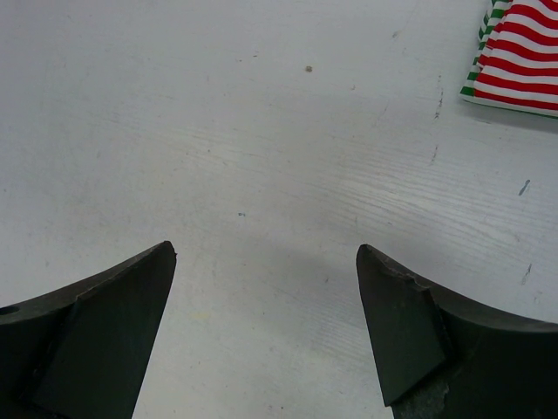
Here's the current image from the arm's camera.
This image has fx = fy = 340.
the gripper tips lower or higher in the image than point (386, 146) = lower
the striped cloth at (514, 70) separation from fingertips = 19.6 cm
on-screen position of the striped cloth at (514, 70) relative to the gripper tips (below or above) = above
